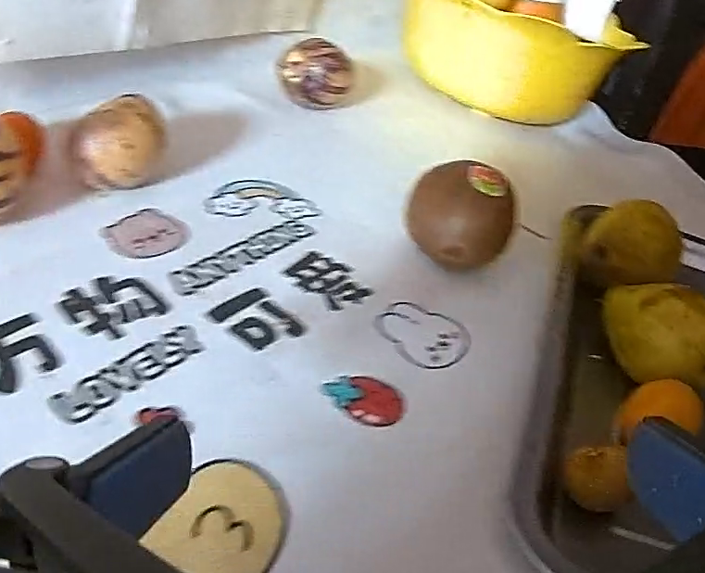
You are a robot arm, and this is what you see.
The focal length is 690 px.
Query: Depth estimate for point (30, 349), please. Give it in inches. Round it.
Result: Looks like 9 inches.
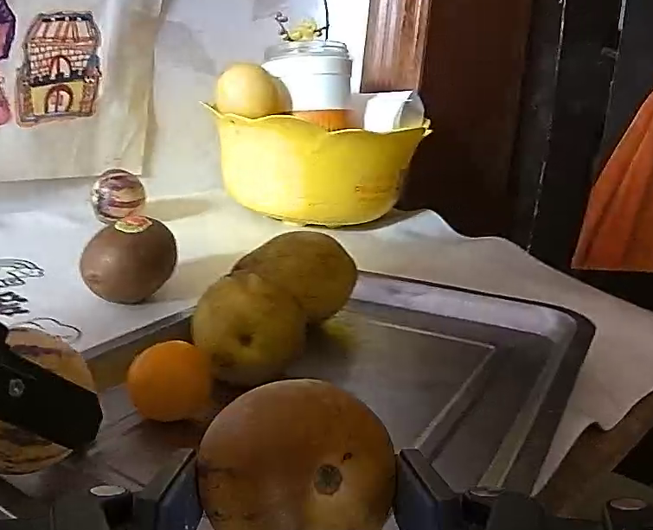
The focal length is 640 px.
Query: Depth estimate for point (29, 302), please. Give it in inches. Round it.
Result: Looks like 14 inches.
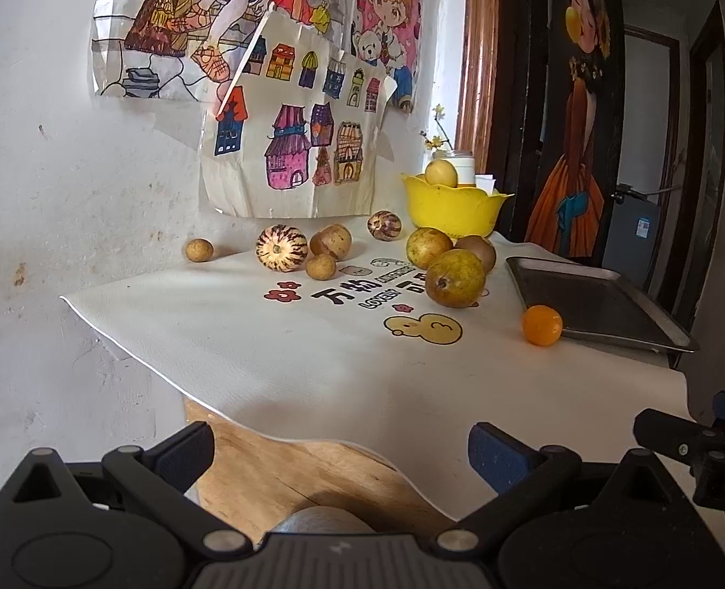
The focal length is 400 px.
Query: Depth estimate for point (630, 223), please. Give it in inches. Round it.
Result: Looks like 66 inches.
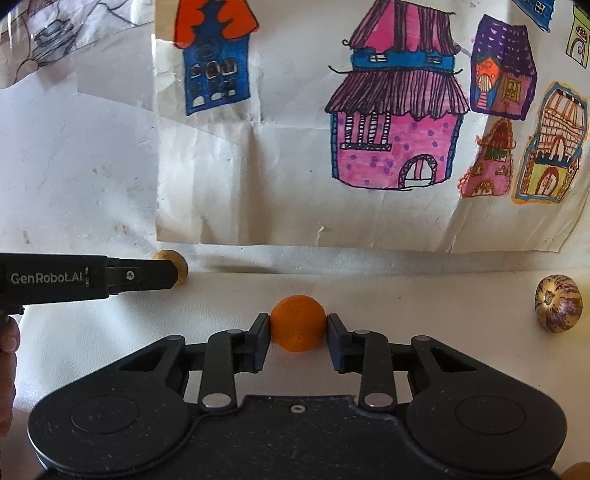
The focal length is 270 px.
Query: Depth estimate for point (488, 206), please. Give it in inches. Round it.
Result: Looks like 9 inches.
